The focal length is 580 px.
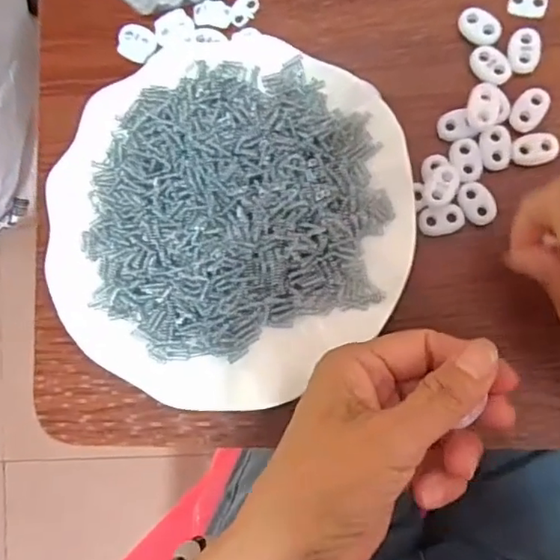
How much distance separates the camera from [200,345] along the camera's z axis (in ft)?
0.978

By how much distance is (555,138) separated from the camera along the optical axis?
0.290 m

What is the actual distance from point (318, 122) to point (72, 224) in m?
0.140

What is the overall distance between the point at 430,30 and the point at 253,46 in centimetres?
9.7

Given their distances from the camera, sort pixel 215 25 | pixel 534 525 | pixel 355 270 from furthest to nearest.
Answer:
pixel 534 525 → pixel 215 25 → pixel 355 270

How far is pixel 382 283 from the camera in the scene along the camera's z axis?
0.284 meters

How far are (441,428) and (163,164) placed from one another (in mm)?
189

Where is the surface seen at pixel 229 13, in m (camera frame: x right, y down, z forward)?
(-0.028, -0.149, 0.324)

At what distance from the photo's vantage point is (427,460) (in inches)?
9.53

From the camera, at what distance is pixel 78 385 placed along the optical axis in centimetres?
32.7

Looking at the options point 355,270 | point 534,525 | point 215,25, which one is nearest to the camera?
point 355,270

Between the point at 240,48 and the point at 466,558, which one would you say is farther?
the point at 466,558

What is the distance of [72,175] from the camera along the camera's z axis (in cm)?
30.8

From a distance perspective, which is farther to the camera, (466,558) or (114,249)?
(466,558)

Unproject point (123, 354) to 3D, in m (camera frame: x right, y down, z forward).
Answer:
(-0.079, 0.038, 0.296)

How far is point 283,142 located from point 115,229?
9.9 cm

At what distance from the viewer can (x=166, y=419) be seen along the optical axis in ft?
1.037

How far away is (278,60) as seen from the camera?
299 mm

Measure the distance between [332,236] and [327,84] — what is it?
7.8cm

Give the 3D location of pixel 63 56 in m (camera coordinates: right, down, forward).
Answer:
(-0.132, -0.136, 0.354)

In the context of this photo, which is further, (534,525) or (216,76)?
(534,525)

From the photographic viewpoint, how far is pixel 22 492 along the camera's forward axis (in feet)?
2.898

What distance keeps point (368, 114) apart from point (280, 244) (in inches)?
3.08
